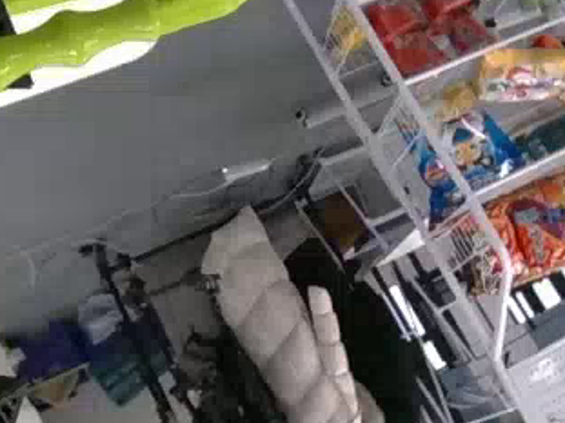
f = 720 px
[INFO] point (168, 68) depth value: 237.0 centimeters
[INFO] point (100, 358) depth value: 408.3 centimeters
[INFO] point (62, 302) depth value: 374.2 centimeters
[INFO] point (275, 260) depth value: 342.2 centimeters
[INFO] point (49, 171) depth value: 255.6 centimeters
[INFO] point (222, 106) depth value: 276.8 centimeters
